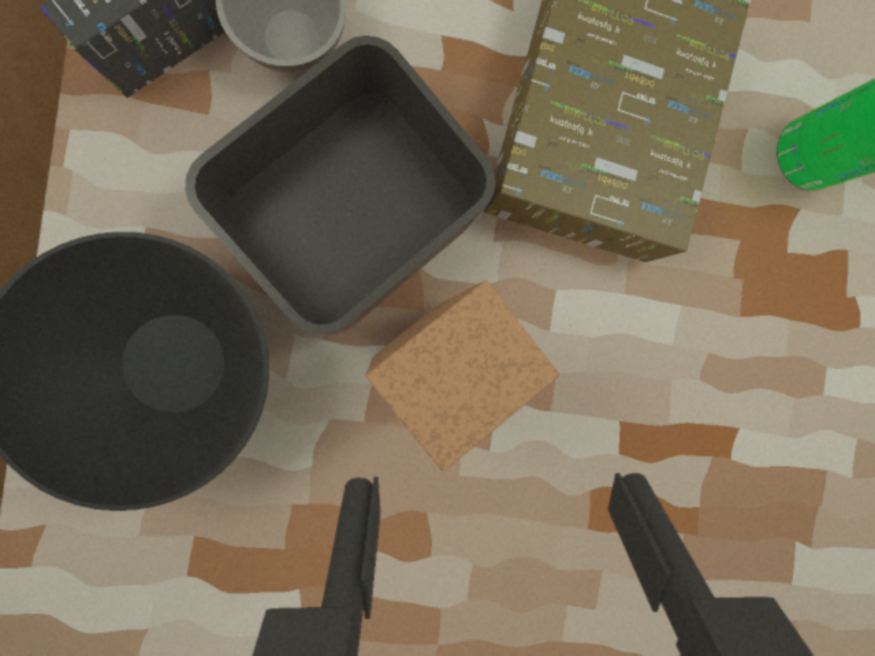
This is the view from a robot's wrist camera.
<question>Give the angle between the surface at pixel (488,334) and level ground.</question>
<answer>0 degrees</answer>
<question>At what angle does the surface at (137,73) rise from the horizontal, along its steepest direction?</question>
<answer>90 degrees</answer>
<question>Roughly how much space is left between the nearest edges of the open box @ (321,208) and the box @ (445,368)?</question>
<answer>3 centimeters</answer>
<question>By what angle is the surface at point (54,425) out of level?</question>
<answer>57 degrees</answer>
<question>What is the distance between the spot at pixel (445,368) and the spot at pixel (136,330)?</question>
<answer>27 centimeters</answer>
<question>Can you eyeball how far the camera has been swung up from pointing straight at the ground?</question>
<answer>7 degrees</answer>
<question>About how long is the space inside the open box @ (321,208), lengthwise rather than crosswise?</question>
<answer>16 centimeters</answer>
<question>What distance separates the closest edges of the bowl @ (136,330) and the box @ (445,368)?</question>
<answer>6 centimeters</answer>
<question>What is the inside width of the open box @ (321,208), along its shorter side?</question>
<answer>13 centimeters</answer>
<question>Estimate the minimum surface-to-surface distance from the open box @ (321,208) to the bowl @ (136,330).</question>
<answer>1 centimeter</answer>
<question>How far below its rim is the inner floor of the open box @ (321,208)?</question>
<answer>6 centimeters</answer>
